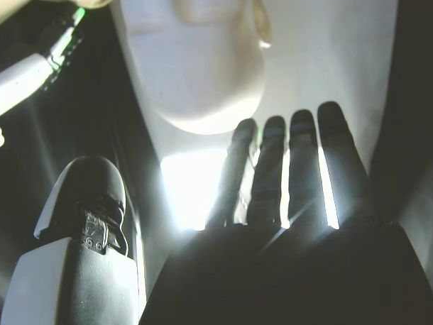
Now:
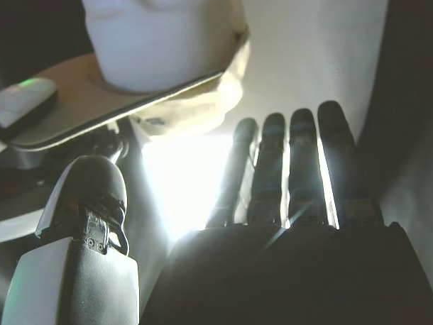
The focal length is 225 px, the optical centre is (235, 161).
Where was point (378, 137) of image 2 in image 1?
[395, 143]
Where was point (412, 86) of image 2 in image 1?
[426, 90]
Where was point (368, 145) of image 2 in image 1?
[385, 152]
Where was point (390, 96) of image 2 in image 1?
[405, 102]
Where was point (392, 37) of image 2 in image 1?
[404, 45]
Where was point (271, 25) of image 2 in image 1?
[285, 39]
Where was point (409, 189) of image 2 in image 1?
[431, 195]
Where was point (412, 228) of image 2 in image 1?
out of view
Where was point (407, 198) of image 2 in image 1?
[430, 204]
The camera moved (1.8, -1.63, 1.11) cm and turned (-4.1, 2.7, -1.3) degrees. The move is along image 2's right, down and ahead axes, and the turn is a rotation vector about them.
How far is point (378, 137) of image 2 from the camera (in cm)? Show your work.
Match in image 1: (395, 143)
Lens distortion: too large to triangulate
Depth by eye ≈ 52.2 cm
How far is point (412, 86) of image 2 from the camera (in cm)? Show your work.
Match in image 1: (426, 90)
Lens distortion: too large to triangulate
Depth by eye ≈ 42.7 cm
